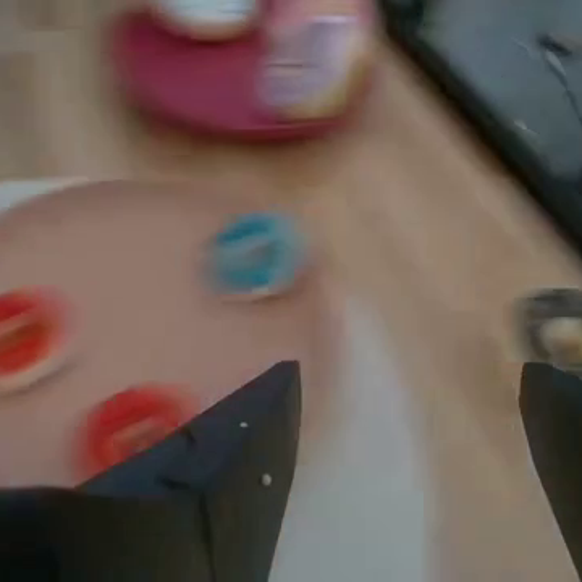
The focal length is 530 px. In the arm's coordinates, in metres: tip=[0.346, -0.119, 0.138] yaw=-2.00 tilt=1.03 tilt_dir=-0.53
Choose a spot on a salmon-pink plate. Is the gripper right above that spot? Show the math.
Salmon-pink plate: at (101, 243)
Where the gripper would land: (337, 550)
Gap right in the picture ~ -0.136 m
Gap up in the picture ~ 0.146 m
Picture right, in the arm's axes = (cos(yaw), sin(yaw)) = (cos(-2.00), sin(-2.00)) = (-0.416, -0.909)
Picture up, in the arm's axes = (-sin(yaw), cos(yaw)) = (0.909, -0.416)
Move = gap right * picture right + gap up * picture up = -0.136 * (-0.416, -0.909) + 0.146 * (0.909, -0.416) = (0.189, 0.063) m
Goal = tip + move = (0.346, -0.119) + (0.189, 0.063) = (0.535, -0.056) m
Length of the move = sqrt(0.189**2 + 0.063**2) = 0.199 m
Lined up (within 0.02 m)? 0.199 >= 0.02, so no
